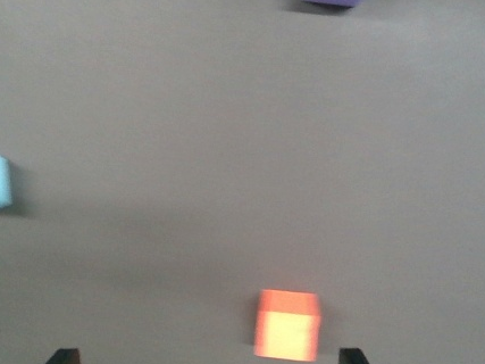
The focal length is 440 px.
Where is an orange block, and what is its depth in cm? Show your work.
Position in the image: (289, 315)
Edge pixels: (284, 359), (291, 291)
Span in pixels = sqrt((291 - 284)**2 + (359 - 291)**2) = 68 px
Real span ~ 8.4 cm
Distance = focal length * real span / span in pixels = 440 * 8.4 / 68 = 54.4 cm
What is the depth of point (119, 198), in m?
0.571
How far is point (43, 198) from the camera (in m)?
0.582
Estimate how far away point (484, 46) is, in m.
0.483
